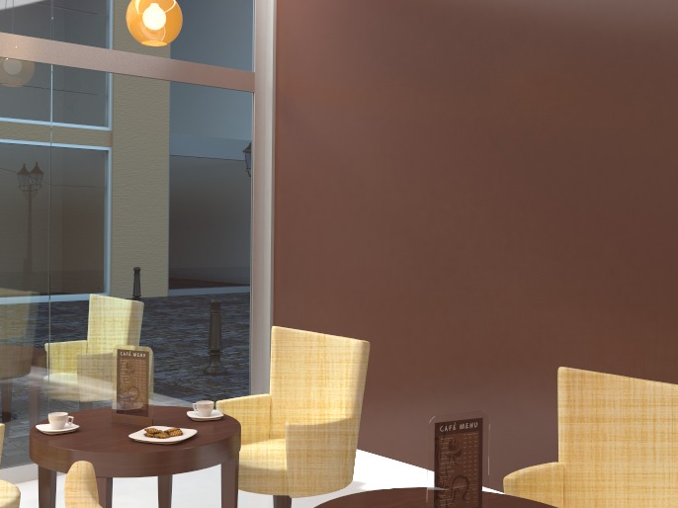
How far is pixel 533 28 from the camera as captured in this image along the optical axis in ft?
15.2

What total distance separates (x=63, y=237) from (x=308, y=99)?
6.27 ft

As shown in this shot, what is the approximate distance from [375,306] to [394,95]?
1.33 metres

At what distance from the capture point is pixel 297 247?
241 inches

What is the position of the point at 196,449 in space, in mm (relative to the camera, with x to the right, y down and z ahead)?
(-549, 749, 3362)

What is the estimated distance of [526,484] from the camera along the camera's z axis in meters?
3.11

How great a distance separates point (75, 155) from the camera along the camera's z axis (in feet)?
17.5

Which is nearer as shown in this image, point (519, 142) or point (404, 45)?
point (519, 142)

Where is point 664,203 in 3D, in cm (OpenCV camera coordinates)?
(147, -23, 403)

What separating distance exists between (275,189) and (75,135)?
5.05 ft

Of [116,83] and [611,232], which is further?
[116,83]

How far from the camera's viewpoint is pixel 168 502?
4.07 metres

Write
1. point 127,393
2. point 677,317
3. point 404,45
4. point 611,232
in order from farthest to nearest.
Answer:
1. point 404,45
2. point 611,232
3. point 677,317
4. point 127,393

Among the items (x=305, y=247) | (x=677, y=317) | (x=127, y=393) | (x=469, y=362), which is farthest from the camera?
(x=305, y=247)

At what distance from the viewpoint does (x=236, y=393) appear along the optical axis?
623 centimetres

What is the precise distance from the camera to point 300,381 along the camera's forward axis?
4457 millimetres

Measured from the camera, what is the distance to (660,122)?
13.3 ft

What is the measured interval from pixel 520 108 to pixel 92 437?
2754mm

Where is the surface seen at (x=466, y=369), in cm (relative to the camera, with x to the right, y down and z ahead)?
(72, 65, 502)

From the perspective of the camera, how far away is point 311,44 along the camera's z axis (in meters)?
5.99

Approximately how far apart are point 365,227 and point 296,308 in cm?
88

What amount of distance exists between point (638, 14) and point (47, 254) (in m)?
3.52

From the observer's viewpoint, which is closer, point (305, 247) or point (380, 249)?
point (380, 249)
